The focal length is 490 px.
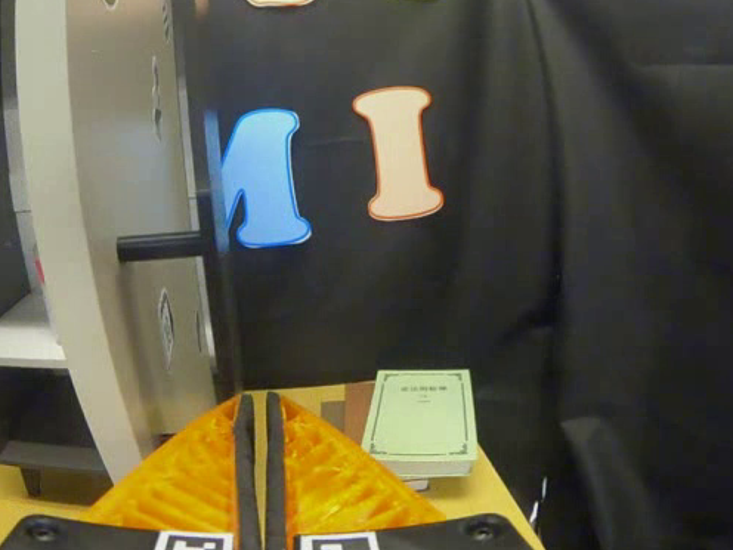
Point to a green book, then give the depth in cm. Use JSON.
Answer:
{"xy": [423, 422], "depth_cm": 71.6}

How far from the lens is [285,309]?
99.4 centimetres

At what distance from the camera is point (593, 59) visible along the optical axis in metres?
0.812

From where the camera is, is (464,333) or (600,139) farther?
(464,333)

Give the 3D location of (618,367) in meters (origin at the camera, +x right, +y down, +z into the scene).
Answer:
(0.519, 0.227, 0.853)

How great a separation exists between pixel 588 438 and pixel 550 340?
0.272m

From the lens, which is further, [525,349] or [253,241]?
[525,349]

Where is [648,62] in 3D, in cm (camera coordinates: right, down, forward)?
(57.0, -41.0, 70.4)

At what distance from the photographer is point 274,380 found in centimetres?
103.9

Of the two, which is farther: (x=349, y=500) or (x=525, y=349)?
(x=525, y=349)

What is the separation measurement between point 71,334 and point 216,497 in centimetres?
7.4

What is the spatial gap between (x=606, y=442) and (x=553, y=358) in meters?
0.260

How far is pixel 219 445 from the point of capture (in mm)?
106

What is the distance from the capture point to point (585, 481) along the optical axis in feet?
2.816

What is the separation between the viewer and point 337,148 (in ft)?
3.081

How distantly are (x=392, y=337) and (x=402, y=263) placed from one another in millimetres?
199

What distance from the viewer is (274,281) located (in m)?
0.967

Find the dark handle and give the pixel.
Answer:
(161, 246)

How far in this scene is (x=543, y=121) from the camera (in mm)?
961
